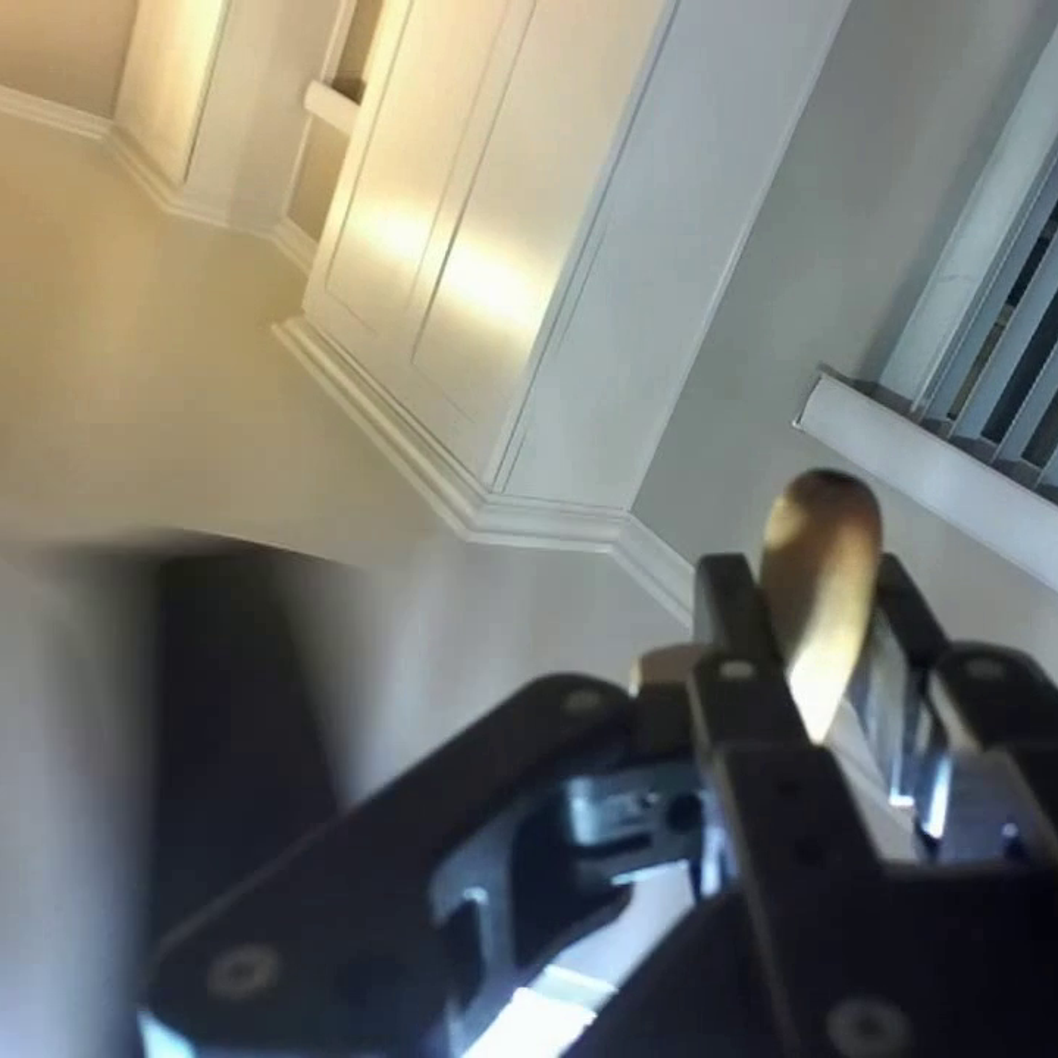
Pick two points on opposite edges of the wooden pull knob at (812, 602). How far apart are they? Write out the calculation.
True size ≈ 1.6 cm
Edge pixels: (765, 595), (873, 612)
Size in pixels = √((873 − 765)² + (612 − 595)²) = 109 px
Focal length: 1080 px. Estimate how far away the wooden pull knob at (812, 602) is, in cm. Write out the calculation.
Depth = focal length × true size / size in pixels = 1080 × 1.6 / 109 = 15.9 cm
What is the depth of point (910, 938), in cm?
8.1
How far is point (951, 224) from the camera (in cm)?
161.7
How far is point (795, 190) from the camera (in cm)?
179.9
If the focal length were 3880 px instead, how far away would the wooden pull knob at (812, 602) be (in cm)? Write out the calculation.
Depth = focal length × true size / size in pixels = 3880 × 1.6 / 109 = 57.0 cm
